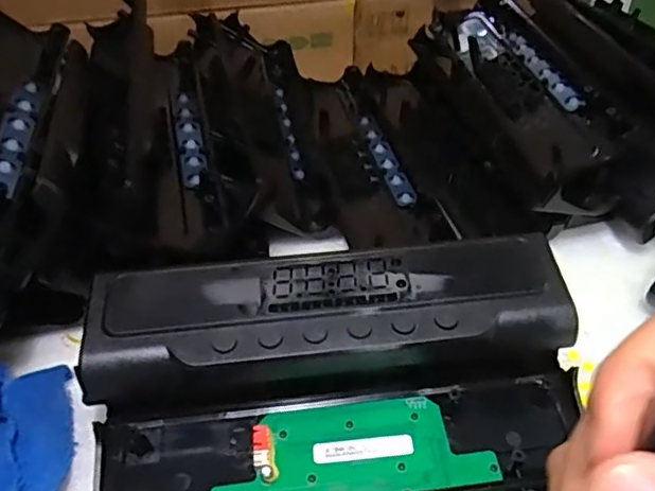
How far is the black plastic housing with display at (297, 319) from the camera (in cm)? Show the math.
Edge pixels: (80, 347), (572, 300)
Physical span ~ 25.9 cm
Apparent span = sqrt((572 - 80)**2 + (347 - 300)**2) = 494 px
Focal length ~ 630 px
Depth = focal length * physical span / apparent span = 630 * 25.9 / 494 = 33.0 cm
